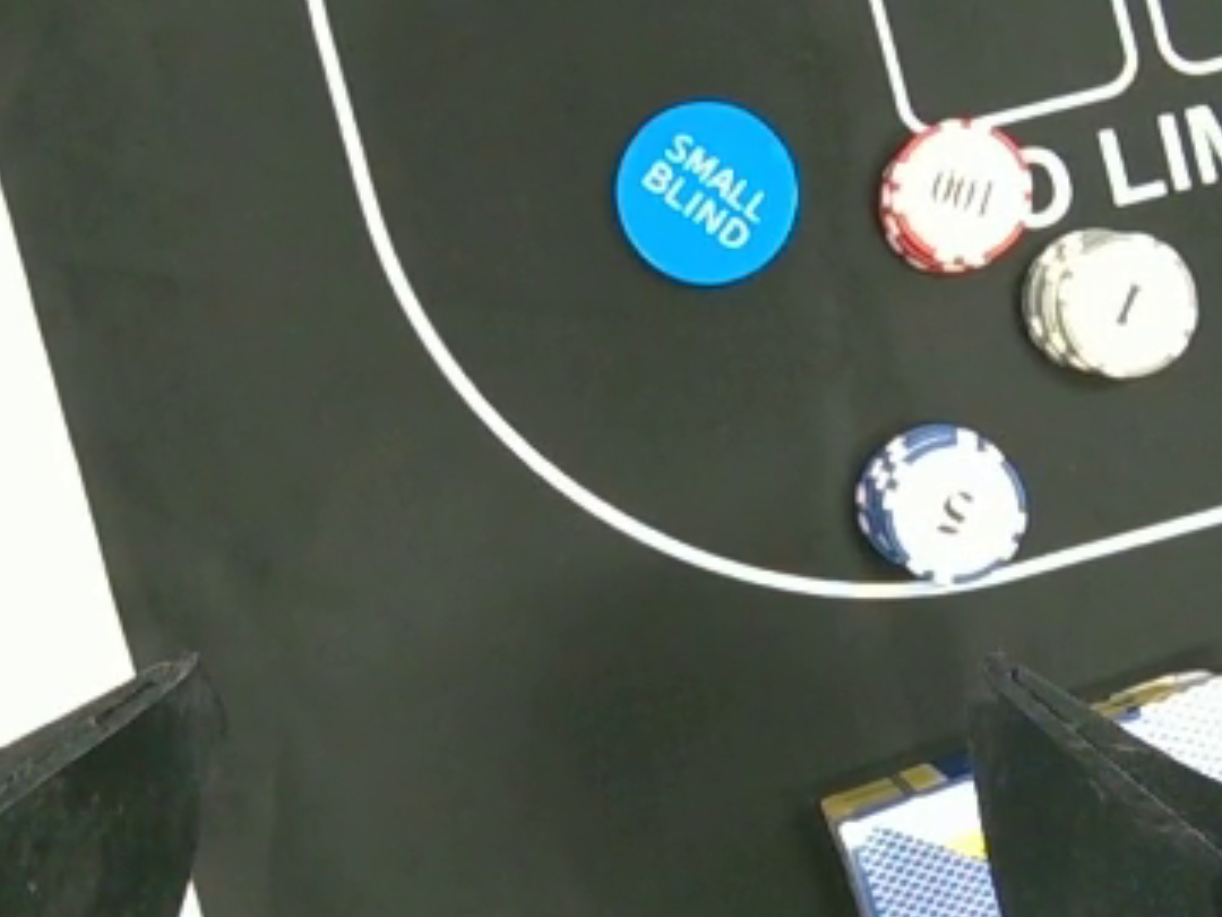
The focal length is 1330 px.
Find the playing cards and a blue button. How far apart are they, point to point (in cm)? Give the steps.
Playing cards: at (911, 891), depth: about 36.0 cm
Blue button: at (707, 195), depth: about 36.9 cm
Gap in the image plane: about 19.8 cm
Depth gap = 36.9 - 36.0 = 0.9 cm
Straight-line distance = sqrt(gap in the image plane^2 + depth gap^2) = sqrt(19.8^2 + 0.9^2) = 19.8 cm
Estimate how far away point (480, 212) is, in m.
0.37
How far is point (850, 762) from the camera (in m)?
0.38
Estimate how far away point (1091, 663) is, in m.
0.38
